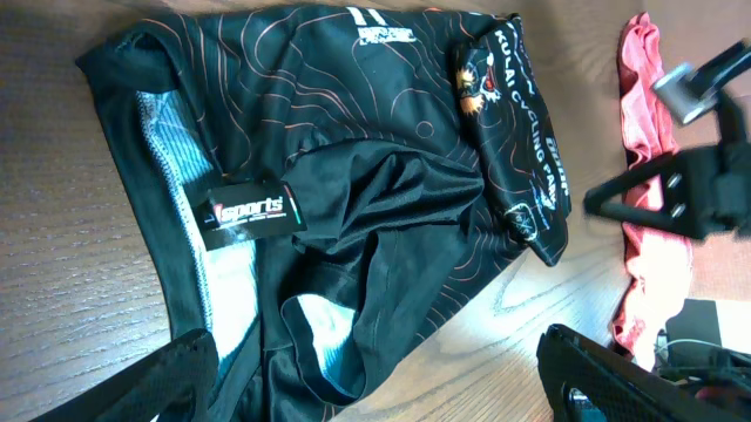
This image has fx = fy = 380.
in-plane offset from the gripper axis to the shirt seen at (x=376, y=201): 1 millimetre left / 33 millimetres down
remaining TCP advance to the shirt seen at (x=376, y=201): 161 millimetres
